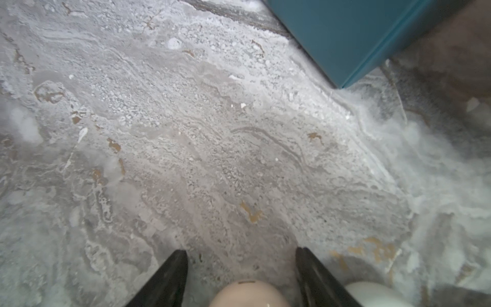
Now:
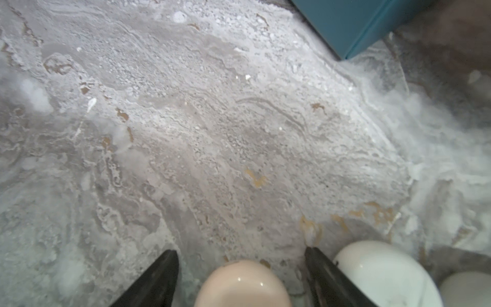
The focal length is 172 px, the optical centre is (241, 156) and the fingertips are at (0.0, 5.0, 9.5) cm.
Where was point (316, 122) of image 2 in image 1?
[313, 152]
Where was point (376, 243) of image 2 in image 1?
[373, 284]
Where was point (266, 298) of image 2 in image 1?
out of view
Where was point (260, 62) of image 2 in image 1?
[255, 90]
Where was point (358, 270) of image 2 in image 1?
out of view
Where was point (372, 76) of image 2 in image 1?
[370, 104]
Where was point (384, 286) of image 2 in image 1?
out of view
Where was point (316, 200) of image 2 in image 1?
[314, 236]
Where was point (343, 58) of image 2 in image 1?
[340, 86]
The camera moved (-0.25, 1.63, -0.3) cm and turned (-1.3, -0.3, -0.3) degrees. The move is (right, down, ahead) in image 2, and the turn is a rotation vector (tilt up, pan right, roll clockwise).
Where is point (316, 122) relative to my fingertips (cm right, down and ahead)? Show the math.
Match in image 1: (313, 152)
Lens distortion: small
Without the rotation = (313, 152) rotated by (1.3, 0.3, 0.3) degrees = (314, 148)
Disparity in y = 148 - 122 = 26 px
Pixels from centre = 148 - 156 = -8 px
Depth = (focal length * move down - pixels from centre * move ahead) / disparity = (172 * 1.63 - (-8) * (-0.3)) / 26 = (280.36 - 2.4) / 26 = 277.96 / 26 = 10.7 cm
Right of the camera = (x - centre x) * depth / focal length = (316 - 241) * 10.7 / 172 = 4.7 cm
Down from the camera = (y - centre y) * depth / focal length = (122 - 156) * 10.7 / 172 = -2.1 cm
From the fingertips = (right, down, depth) - fingertips = (4.7, -2.1, 10.7) - (0.0, 5.0, 9.5) = (4.7, -7.1, 1.2) cm
Between the fingers? no
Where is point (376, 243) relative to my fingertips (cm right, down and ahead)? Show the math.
Match in image 1: (373, 284)
Lens distortion: small
Without the rotation = (373, 284) rotated by (1.3, 0.3, 0.3) degrees = (372, 279)
Disparity in y = 279 - 243 = 36 px
Pixels from centre = 279 - 156 = 123 px
Depth = (focal length * move down - pixels from centre * move ahead) / disparity = (172 * 1.63 - 123 * (-0.3)) / 36 = (280.36 - (-36.9)) / 36 = 317.26 / 36 = 8.8 cm
Right of the camera ≈ 6.9 cm
Down from the camera ≈ 4.1 cm
From the fingertips = (right, down, depth) - fingertips = (6.9, 4.1, 8.8) - (0.0, 5.0, 9.5) = (6.9, -0.9, -0.7) cm
Between the fingers? no
